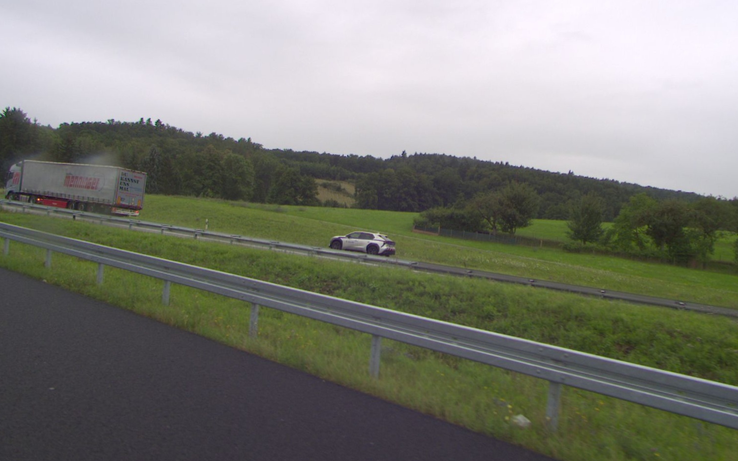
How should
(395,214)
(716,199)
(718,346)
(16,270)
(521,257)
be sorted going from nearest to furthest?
(718,346) → (16,270) → (521,257) → (716,199) → (395,214)

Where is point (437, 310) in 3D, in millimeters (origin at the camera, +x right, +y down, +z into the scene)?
(1261, 1422, 8875)

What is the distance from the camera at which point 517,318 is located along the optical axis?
8345 millimetres

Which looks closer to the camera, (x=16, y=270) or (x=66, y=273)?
(x=66, y=273)

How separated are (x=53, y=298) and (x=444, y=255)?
3134 centimetres

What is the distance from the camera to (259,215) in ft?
163

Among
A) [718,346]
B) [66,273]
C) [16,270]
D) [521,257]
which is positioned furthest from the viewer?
[521,257]

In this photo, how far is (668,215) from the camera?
184 feet

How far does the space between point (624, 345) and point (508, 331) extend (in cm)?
176

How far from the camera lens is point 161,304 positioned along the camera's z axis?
7.61 metres

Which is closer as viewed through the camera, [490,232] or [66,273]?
[66,273]

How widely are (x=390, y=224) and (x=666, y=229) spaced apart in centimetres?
3033

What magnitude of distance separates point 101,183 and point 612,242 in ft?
173

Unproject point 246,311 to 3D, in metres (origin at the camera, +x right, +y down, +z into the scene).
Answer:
(-2.08, 1.33, 8.36)

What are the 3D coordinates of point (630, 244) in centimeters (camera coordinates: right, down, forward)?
(2979, 157, 5399)

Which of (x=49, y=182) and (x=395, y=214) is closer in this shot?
(x=49, y=182)

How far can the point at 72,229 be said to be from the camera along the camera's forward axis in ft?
53.5

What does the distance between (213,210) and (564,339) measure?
161 ft

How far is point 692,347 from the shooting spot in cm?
694

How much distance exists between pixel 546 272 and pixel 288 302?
101 ft

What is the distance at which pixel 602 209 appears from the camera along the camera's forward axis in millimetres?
56177

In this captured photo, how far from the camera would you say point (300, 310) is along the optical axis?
19.7 ft

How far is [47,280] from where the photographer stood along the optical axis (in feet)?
29.9
